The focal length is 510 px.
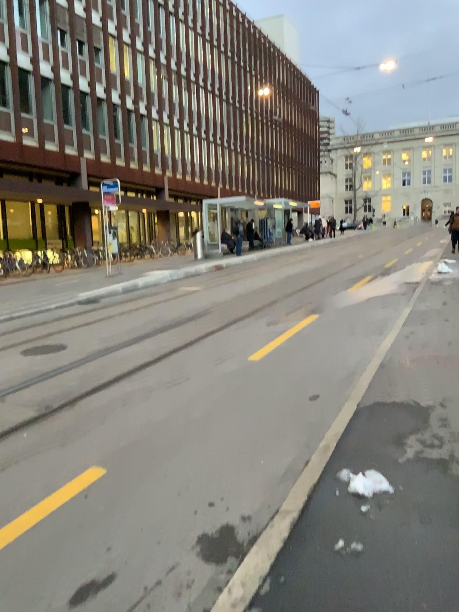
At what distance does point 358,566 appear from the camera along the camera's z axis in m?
2.23

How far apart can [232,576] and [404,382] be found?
9.65ft

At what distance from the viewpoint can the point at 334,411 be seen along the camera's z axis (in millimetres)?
4289

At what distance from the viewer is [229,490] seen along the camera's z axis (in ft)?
10.5

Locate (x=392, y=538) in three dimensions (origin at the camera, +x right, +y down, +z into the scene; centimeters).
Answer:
(78, 114, 244)

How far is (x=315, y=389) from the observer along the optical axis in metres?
4.82

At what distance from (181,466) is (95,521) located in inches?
30.6

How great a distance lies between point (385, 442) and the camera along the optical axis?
3.51 m

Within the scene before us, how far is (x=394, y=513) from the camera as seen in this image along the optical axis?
2645 mm

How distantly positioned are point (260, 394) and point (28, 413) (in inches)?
84.3

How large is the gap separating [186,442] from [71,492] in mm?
996

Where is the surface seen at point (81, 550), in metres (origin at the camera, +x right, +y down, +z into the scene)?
(-0.78, 1.32, 2.69)

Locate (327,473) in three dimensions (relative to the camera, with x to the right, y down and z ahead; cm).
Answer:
(62, 108, 318)

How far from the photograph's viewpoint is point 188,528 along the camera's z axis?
2.81 metres

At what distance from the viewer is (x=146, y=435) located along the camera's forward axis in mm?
4176

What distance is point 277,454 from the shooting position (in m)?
3.65
